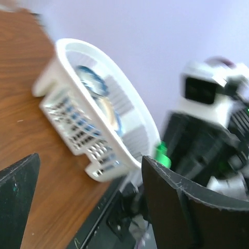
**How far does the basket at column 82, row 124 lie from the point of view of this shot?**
50.4 centimetres

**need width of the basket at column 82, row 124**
33.9 centimetres

